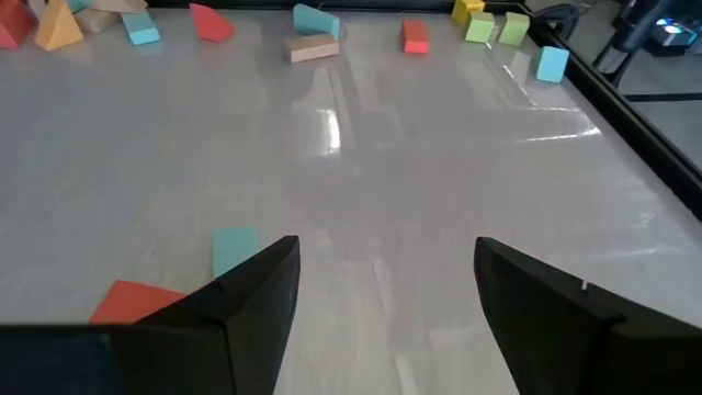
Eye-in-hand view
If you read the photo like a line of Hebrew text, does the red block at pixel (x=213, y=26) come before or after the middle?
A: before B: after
B
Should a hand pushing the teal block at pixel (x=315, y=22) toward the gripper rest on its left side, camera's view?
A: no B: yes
B
